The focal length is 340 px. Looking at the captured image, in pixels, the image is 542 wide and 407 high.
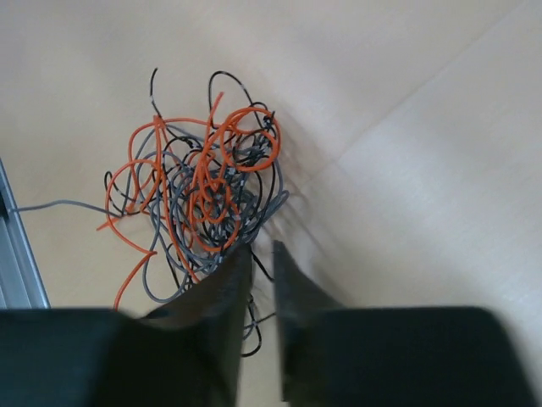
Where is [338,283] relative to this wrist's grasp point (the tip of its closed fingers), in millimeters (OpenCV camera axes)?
(40, 22, 27)

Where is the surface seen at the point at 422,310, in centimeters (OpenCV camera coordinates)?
(1.5, 1.1, 3.4)

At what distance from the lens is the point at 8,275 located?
291 mm

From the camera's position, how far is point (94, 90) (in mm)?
281

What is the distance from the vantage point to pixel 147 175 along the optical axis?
0.242m

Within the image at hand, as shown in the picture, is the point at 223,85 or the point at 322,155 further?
the point at 223,85

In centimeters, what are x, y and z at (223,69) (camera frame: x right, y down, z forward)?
(-3.3, -9.2, 22.7)

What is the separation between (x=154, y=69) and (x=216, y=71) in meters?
0.059

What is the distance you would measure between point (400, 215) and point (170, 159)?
15.5 centimetres

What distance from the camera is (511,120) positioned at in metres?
0.153

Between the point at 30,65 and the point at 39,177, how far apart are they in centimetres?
12.2

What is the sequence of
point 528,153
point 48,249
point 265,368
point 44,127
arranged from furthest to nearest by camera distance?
point 44,127 > point 48,249 > point 265,368 > point 528,153

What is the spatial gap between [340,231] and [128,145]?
176 millimetres

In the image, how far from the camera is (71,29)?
1.008ft

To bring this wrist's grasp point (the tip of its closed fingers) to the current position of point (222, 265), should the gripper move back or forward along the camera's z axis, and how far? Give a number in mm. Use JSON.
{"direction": "back", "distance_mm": 38}

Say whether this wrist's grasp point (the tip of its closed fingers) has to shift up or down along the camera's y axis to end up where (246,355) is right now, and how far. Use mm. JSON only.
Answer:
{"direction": "down", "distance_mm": 67}

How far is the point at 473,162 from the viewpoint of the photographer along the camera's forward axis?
157 millimetres

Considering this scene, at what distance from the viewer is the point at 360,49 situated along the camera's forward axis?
189 millimetres

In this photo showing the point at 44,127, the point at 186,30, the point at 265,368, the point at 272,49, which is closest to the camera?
the point at 265,368

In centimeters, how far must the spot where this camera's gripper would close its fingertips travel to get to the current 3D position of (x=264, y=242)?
4.8

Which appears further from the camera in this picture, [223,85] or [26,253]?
[26,253]

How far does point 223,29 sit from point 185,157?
0.094 meters

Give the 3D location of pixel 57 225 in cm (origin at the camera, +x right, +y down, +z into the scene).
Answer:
(-18.1, 1.6, 27.8)

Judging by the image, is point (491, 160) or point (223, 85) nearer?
point (491, 160)

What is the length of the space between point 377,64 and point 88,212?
23.4 cm

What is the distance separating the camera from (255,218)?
0.633 feet

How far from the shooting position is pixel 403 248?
16.5 cm
